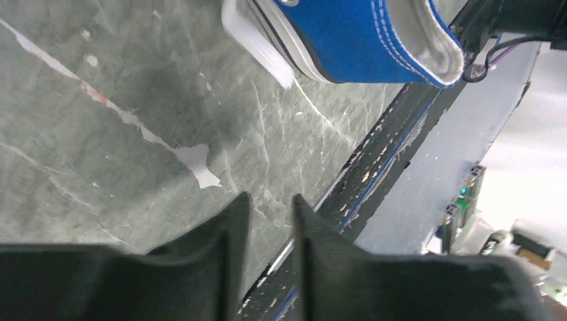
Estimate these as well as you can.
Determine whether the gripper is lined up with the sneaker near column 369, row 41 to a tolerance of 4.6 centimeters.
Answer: No.
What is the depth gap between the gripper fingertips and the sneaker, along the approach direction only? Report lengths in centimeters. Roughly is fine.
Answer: Measured along the approach axis, the fingertips are short of the sneaker by 3 centimeters.
